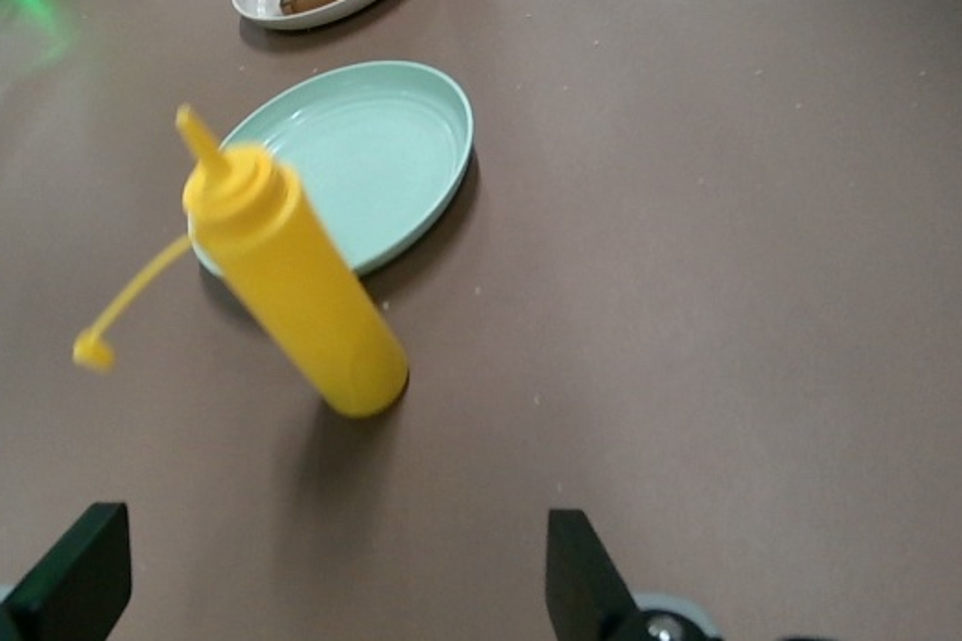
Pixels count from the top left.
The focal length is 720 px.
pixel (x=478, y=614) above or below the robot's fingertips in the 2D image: below
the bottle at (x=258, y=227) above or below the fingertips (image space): above
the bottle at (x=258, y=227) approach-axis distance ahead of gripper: 0.101 m
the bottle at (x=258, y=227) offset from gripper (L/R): 0.036 m to the left
